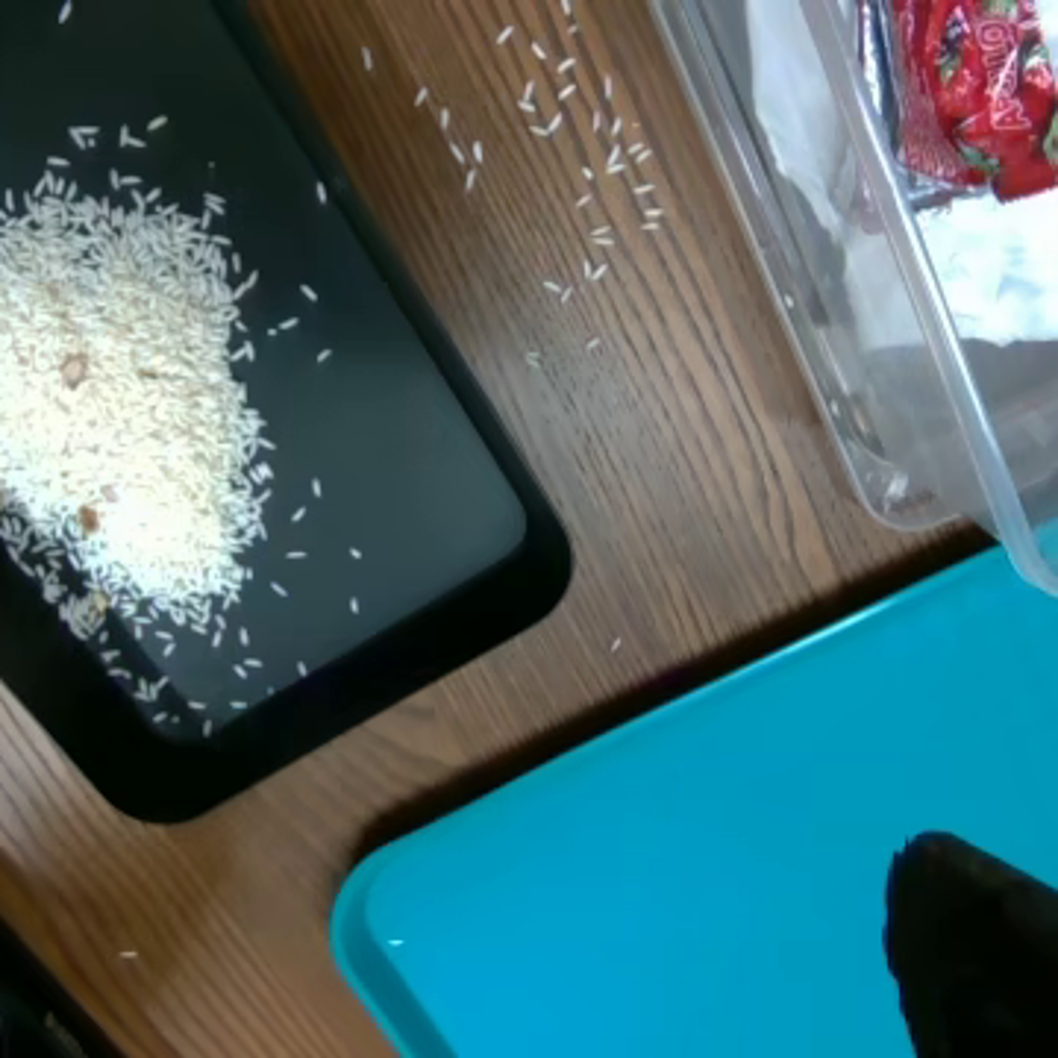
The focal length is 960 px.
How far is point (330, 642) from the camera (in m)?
0.36
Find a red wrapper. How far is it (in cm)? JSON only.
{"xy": [974, 74], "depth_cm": 27.1}
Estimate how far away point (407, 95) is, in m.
0.30
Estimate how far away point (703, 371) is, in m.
0.34
